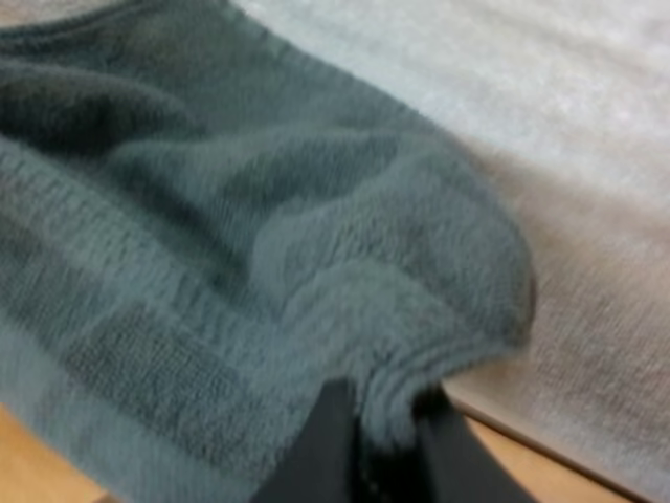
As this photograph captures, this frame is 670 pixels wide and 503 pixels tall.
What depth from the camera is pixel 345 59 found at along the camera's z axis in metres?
0.390

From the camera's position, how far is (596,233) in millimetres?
355

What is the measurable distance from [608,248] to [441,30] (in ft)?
0.515

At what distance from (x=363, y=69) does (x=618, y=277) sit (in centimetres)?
18.9

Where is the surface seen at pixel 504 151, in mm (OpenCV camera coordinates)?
(93, -63, 368)

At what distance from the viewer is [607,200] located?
0.354 metres

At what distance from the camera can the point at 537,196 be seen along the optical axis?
0.364 m

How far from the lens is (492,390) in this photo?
1.047 feet

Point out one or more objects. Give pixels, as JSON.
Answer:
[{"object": "towel", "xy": [210, 263]}]

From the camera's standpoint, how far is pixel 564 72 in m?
0.358

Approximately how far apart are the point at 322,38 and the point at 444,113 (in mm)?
89

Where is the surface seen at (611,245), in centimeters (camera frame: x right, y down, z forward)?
(14.8, -0.9, 35.2)

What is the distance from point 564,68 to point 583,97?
0.020 meters

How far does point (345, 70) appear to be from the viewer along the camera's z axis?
0.391m

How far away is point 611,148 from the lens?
35.3 centimetres
